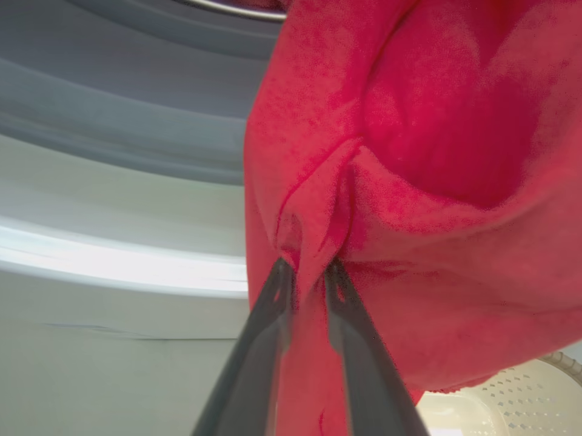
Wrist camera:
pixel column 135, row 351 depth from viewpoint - 37 cm
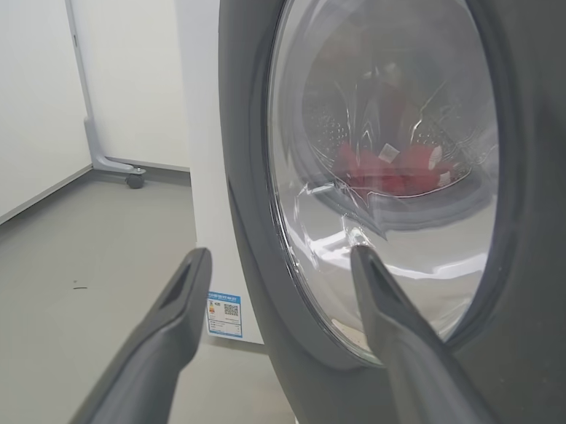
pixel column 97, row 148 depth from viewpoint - 124 cm
